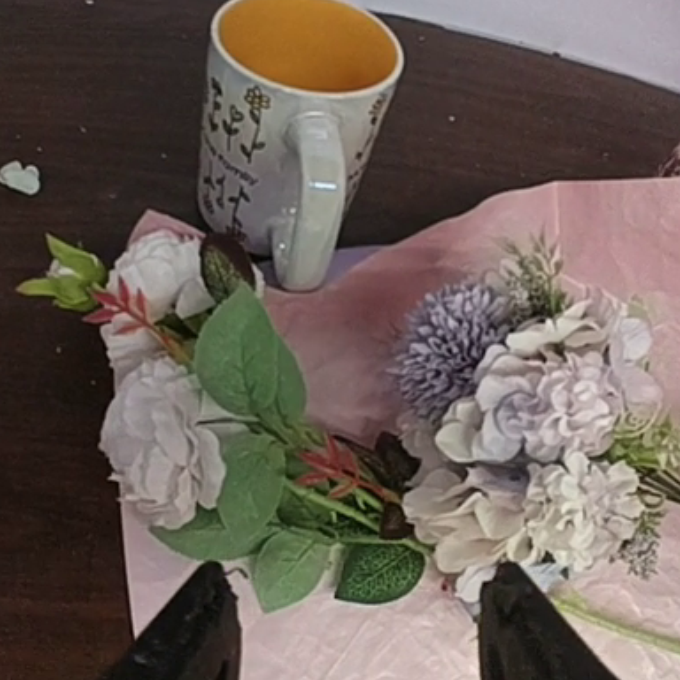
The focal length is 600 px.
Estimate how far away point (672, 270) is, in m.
0.330
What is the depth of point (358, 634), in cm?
22.5
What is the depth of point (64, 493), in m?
0.228
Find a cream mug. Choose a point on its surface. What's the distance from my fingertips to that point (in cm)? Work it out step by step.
Where the fingertips would meet: pixel (359, 591), depth ~ 9.3 cm
Cream mug: pixel (305, 66), depth ~ 29.8 cm
Ahead = object depth - fingertip depth = 29.8 - 9.3 = 20.5 cm
Right of the fingertips ~ -2.6 cm
Down from the fingertips ~ -16.6 cm
Straight-line distance = sqrt(ahead**2 + right**2 + down**2) = sqrt(20.5**2 + (-2.6)**2 + (-16.6)**2) = 26.5 cm
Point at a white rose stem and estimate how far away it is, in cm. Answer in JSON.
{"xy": [624, 629], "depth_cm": 24.9}
